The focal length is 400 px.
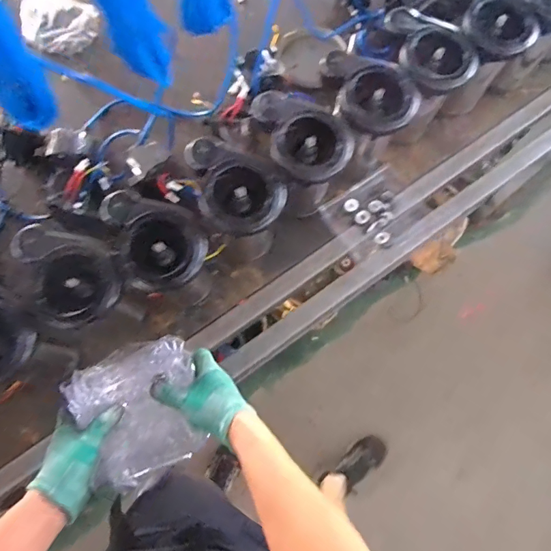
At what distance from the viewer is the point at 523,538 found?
1729 millimetres

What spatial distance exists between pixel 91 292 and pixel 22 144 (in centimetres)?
40.3

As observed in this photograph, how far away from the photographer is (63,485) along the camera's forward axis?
18.18 inches

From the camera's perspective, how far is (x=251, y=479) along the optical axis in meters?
0.461

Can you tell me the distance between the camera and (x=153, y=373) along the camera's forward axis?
588mm

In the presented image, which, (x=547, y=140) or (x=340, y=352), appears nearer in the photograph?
(x=547, y=140)

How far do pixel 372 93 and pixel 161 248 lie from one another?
0.398m

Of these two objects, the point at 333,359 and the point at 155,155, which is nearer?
the point at 155,155

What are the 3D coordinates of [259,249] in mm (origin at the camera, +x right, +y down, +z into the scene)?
(-29, -46, 709)

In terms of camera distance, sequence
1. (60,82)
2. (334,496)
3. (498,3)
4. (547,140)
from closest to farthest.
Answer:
(498,3), (547,140), (60,82), (334,496)

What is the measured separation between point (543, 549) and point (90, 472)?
2041mm

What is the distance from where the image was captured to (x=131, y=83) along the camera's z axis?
0.795m

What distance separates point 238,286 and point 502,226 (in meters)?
1.309

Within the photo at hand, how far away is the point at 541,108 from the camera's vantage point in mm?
815

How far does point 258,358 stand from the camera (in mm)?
684

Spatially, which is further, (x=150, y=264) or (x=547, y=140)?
(x=547, y=140)

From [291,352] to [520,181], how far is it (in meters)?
0.973

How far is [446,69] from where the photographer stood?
2.078ft

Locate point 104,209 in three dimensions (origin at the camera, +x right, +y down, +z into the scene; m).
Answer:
(-0.246, -0.095, 0.570)

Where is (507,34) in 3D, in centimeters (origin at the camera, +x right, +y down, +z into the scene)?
(37.9, -39.5, 64.9)

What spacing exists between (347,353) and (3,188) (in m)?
1.115

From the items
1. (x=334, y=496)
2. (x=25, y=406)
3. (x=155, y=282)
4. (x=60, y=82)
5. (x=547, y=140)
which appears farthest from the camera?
(x=334, y=496)

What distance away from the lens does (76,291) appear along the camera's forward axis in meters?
0.522
